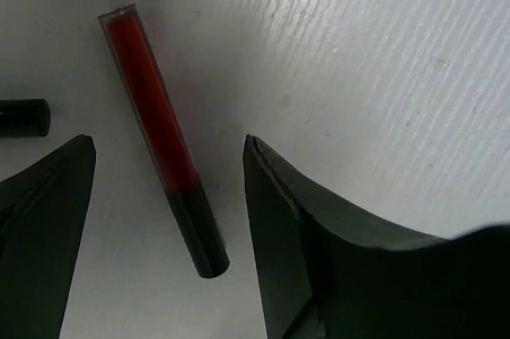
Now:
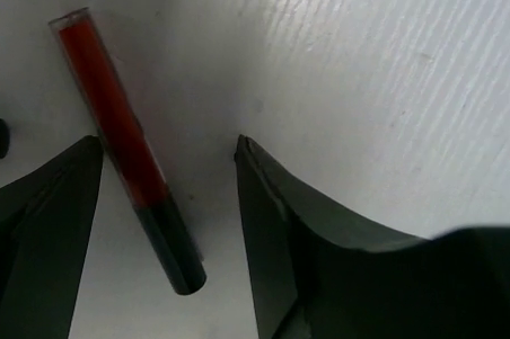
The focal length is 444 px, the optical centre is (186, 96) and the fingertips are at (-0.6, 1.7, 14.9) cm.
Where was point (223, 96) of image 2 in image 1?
[253, 90]
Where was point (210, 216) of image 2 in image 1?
[236, 204]
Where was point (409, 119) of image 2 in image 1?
[423, 119]
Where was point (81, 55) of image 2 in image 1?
[126, 47]
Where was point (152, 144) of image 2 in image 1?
[184, 133]
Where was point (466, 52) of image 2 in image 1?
[478, 58]
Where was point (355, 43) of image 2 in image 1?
[378, 46]
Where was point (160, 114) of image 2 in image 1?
[193, 105]
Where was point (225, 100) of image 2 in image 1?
[253, 95]
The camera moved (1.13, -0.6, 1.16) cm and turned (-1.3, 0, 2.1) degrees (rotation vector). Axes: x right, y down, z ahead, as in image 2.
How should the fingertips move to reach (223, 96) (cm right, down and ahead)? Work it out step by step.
In image 1: (253, 90)
Lens distortion: small
Corrected for the turn = (253, 90) rotated by (1.3, 0, -2.1) degrees = (253, 77)
Shift in x = 253 - 223 = 30 px
Pixels from centre = 253 - 186 = 67 px
Depth = (focal length * move right - pixels from centre * move ahead) / shift = (444 * 1.13 - 67 * 1.16) / 30 = (501.72 - 77.72) / 30 = 424 / 30 = 14.1 cm
Right of the camera = (x - centre x) * depth / focal length = (223 - 186) * 14.1 / 444 = 1.2 cm
Down from the camera = (y - centre y) * depth / focal length = (96 - 96) * 14.1 / 444 = 0.0 cm
From the fingertips = (right, down, depth) - fingertips = (1.2, 0.0, 14.1) - (-0.6, 1.7, 14.9) = (1.8, -1.7, -0.8) cm
Would the fingertips close on that exact spot? maybe
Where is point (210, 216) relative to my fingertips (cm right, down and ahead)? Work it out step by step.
In image 1: (236, 204)
Lens distortion: small
Corrected for the turn = (236, 204) rotated by (1.3, 0, -2.1) degrees = (239, 191)
Shift in x = 239 - 210 = 29 px
Pixels from centre = 239 - 186 = 53 px
Depth = (focal length * move right - pixels from centre * move ahead) / shift = (444 * 1.13 - 53 * 1.16) / 29 = (501.72 - 61.48) / 29 = 440.24 / 29 = 15.2 cm
Right of the camera = (x - centre x) * depth / focal length = (210 - 186) * 15.2 / 444 = 0.8 cm
Down from the camera = (y - centre y) * depth / focal length = (216 - 96) * 15.2 / 444 = 4.1 cm
From the fingertips = (right, down, depth) - fingertips = (0.8, 4.1, 15.2) - (-0.6, 1.7, 14.9) = (1.4, 2.4, 0.3) cm
Would the fingertips close on that exact spot? maybe
